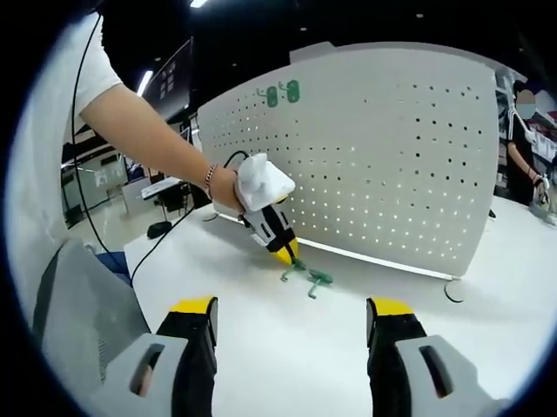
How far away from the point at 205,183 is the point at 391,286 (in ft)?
1.169

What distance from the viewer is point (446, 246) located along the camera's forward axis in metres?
0.219

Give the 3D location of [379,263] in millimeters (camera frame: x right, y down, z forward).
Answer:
(171, 96, 312)

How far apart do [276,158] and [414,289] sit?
36.1cm

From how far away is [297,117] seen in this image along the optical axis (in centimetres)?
30.1

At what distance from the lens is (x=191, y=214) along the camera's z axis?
25.34 inches

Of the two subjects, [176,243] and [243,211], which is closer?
[243,211]

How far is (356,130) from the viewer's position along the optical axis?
251 millimetres

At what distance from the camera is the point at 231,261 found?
367mm

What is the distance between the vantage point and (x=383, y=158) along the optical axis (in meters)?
0.243

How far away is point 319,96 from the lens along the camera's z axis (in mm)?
260

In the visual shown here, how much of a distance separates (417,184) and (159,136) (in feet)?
1.295

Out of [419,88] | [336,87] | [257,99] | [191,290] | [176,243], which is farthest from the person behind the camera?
[176,243]

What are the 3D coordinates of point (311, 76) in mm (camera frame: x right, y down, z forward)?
(38, -236, 249)

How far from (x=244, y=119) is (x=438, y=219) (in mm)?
431

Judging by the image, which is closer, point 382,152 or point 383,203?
point 382,152

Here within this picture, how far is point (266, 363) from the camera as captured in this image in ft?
0.540
